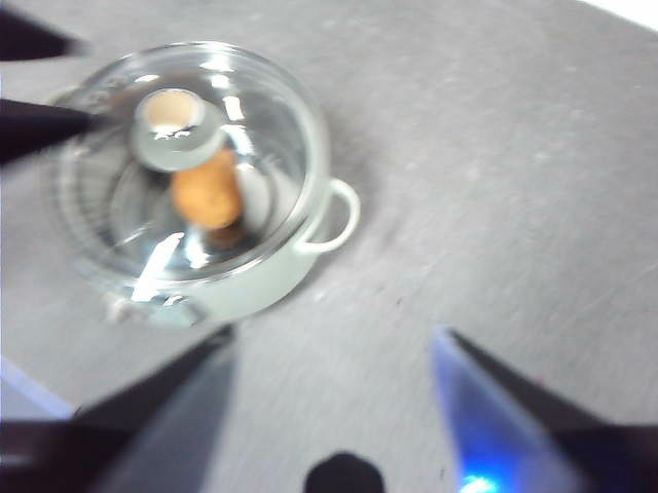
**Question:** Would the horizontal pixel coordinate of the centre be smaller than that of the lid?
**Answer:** no

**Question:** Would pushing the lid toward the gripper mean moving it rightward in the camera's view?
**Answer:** yes

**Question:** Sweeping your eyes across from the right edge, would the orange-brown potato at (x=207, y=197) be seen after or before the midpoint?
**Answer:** after

